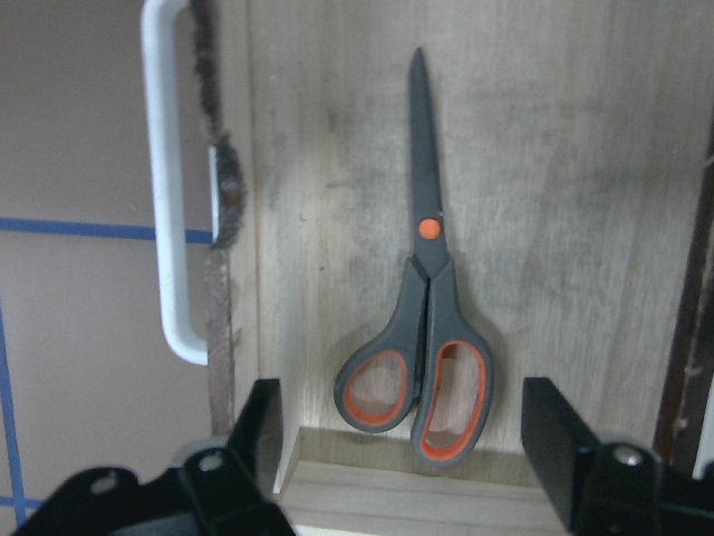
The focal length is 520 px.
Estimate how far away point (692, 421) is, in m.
0.24
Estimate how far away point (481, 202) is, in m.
0.26
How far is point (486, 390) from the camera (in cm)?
26.9
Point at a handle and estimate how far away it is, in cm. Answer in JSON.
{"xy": [377, 382], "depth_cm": 28.8}
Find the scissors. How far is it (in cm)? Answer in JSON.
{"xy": [427, 352], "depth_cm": 26.8}
